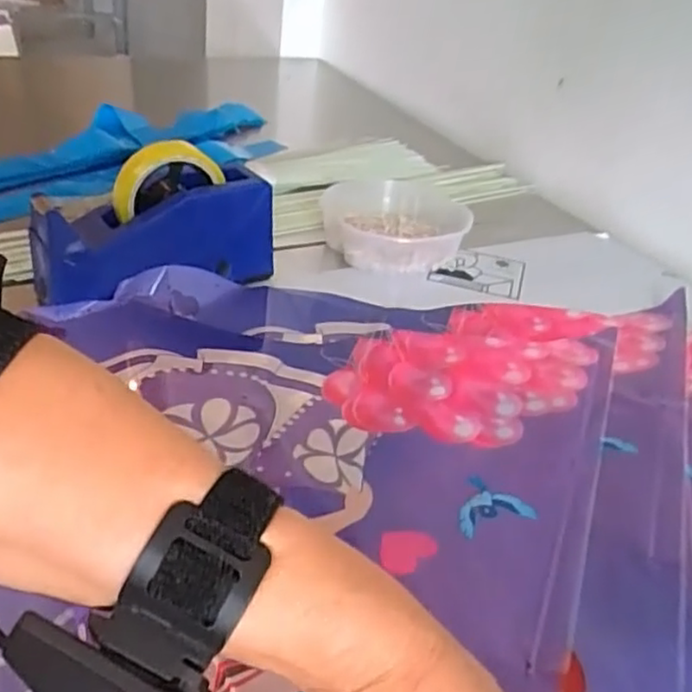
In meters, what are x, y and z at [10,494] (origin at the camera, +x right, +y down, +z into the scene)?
(-0.097, 0.043, 0.197)

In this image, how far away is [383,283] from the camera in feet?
2.21

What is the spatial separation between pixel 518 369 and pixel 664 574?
0.22 m

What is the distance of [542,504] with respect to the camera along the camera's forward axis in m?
0.43

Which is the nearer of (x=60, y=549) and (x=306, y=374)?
(x=60, y=549)

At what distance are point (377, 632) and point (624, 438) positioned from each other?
34.7 cm

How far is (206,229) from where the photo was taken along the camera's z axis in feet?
1.97

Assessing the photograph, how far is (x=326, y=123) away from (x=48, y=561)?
1197 millimetres

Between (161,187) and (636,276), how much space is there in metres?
0.49

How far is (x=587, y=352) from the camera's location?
1.976 ft

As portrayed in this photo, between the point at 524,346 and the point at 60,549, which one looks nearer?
the point at 60,549

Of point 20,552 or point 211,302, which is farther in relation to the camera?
point 211,302

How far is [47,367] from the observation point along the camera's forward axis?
0.691ft

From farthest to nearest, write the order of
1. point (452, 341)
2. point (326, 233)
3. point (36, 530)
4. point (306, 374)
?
point (326, 233) > point (452, 341) > point (306, 374) > point (36, 530)

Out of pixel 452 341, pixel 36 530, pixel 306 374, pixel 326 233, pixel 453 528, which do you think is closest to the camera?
pixel 36 530

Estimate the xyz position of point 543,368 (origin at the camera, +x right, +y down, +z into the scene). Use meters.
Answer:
(0.167, 0.019, 0.576)

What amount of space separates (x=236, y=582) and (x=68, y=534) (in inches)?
2.02

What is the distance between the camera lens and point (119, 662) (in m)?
0.21

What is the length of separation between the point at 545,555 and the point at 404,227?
1.417ft

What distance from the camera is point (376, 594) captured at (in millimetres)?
209

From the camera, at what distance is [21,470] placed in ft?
0.64

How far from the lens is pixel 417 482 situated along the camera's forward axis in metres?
0.44

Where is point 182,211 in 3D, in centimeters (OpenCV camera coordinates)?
(-13.8, -11.4, 57.8)
